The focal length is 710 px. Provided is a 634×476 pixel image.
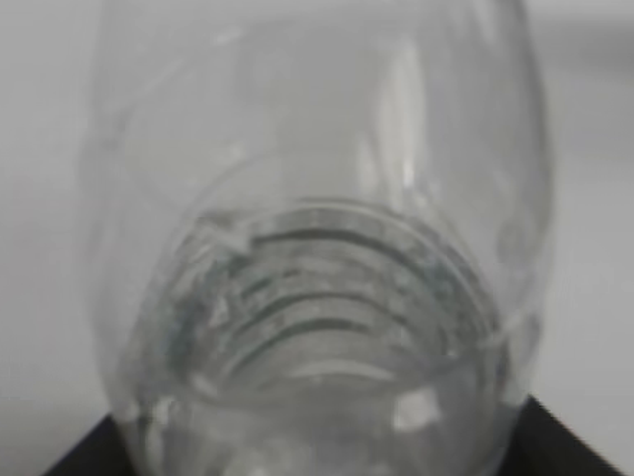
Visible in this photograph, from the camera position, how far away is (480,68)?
1.039 ft

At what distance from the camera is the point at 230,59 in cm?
32.7

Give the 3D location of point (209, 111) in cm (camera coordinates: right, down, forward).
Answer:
(-4.6, -5.4, 29.7)

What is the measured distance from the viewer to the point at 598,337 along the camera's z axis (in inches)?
7.95

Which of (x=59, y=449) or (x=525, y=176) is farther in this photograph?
(x=525, y=176)

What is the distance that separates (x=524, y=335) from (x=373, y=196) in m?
0.078

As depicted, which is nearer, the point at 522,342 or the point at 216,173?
the point at 522,342

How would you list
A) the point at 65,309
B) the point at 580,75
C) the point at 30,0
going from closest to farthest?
the point at 65,309 → the point at 580,75 → the point at 30,0

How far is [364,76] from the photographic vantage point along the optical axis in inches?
12.54

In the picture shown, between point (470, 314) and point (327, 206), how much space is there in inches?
2.60

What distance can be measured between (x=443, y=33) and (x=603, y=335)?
7.43 inches

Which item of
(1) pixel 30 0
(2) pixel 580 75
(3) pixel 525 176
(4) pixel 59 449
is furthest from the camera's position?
(1) pixel 30 0

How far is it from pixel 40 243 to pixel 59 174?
0.037m

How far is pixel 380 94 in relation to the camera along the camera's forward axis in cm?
30.8

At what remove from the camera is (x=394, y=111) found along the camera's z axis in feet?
0.979

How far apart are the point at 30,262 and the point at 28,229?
0.017m

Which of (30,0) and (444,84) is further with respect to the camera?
(30,0)

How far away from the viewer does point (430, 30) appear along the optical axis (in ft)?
1.129

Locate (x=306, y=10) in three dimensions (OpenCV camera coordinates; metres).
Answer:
(-0.005, -0.116, 0.360)

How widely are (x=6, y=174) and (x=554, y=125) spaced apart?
208mm

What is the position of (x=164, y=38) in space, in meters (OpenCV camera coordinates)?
(-0.074, -0.097, 0.339)

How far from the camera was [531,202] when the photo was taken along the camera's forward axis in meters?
0.249

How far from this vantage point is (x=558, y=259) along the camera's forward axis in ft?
0.736
